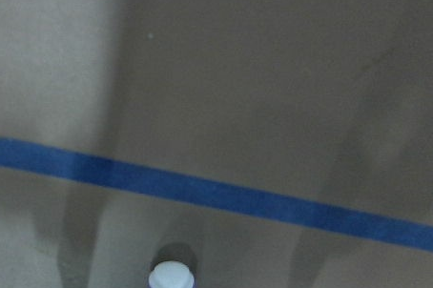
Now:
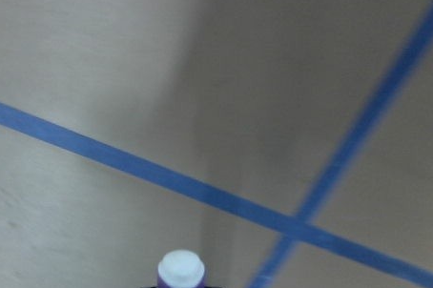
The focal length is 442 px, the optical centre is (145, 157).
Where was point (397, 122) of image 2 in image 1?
out of view
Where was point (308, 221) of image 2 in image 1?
out of view
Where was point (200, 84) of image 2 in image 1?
[347, 68]
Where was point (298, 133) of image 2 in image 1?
out of view
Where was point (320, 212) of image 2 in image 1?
out of view
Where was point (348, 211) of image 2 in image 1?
out of view
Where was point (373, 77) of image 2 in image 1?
out of view
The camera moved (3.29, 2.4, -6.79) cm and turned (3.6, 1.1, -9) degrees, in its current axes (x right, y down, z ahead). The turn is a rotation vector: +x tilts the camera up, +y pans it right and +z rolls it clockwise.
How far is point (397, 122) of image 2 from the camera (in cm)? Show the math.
In image 1: out of view, so can't triangulate
Depth ≈ 20.2 cm
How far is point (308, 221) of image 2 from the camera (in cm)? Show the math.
In image 1: out of view, so can't triangulate
Depth ≈ 22.3 cm
